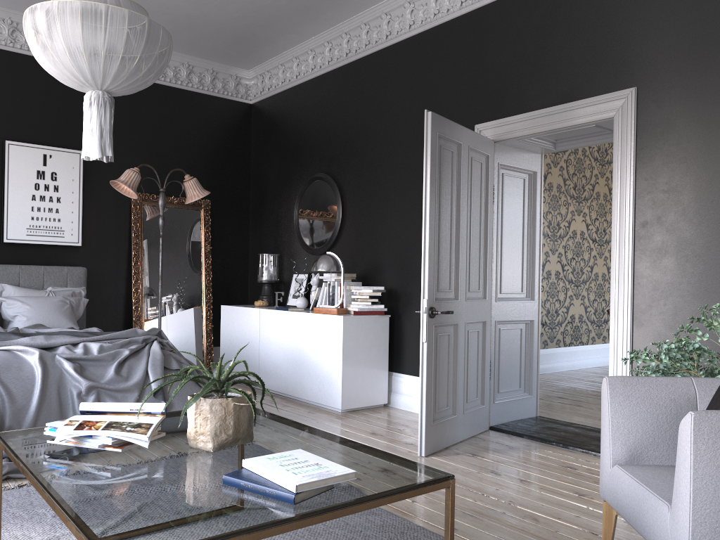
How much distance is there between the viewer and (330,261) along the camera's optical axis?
583 centimetres

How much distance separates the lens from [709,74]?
3.82 meters

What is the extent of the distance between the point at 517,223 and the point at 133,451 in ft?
13.2

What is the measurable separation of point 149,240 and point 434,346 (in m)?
4.33

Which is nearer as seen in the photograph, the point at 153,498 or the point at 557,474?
the point at 153,498

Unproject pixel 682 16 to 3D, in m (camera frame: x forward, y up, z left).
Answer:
(3.96, 1.69, -2.05)

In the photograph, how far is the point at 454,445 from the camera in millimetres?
4592

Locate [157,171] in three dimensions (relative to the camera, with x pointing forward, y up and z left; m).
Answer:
(7.48, 1.33, 2.43)

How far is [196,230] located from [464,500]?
5.36 meters

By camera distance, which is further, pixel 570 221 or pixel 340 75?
pixel 570 221

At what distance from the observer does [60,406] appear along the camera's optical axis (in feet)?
13.8

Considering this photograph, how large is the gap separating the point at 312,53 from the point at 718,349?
522 centimetres

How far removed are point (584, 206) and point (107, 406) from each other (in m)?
8.09

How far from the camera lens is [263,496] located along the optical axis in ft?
5.89

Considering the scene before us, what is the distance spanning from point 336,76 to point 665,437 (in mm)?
5325

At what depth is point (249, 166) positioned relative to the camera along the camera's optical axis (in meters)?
8.26

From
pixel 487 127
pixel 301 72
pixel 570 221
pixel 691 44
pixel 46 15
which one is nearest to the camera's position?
pixel 46 15

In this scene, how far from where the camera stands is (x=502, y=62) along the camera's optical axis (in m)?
5.06

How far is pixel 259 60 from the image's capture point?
772 centimetres

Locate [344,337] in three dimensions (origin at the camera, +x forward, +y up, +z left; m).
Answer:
(5.59, -0.49, 0.14)

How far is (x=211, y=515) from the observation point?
1648mm

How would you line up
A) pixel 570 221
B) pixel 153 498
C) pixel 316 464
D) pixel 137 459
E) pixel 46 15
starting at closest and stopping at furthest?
pixel 153 498
pixel 316 464
pixel 137 459
pixel 46 15
pixel 570 221

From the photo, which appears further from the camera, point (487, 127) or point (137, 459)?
point (487, 127)
